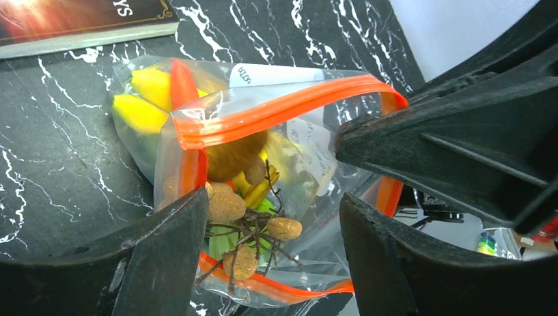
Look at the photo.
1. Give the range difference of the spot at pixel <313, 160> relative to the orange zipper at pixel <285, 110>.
Around 4.4 cm deeper.
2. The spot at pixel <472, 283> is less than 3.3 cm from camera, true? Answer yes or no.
No.
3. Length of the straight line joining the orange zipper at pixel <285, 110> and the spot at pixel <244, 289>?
Estimated: 12.1 cm.
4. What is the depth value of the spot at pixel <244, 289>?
About 18.0 cm.
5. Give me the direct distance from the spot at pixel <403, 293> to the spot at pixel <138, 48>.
Close to 34.2 cm.
